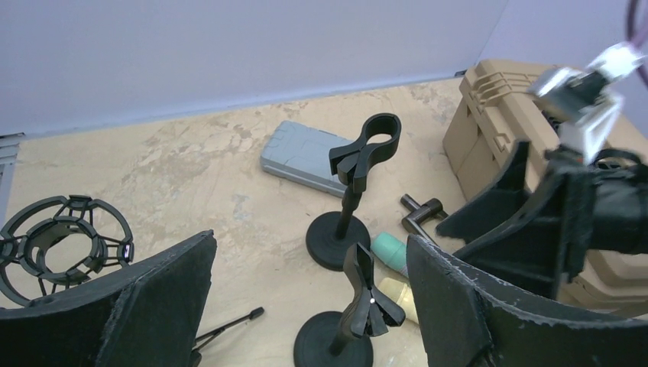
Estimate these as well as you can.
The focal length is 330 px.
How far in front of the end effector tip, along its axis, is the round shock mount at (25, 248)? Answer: 5.5 cm
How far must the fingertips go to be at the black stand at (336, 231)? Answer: 39.0 cm
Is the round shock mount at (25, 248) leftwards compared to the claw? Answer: yes
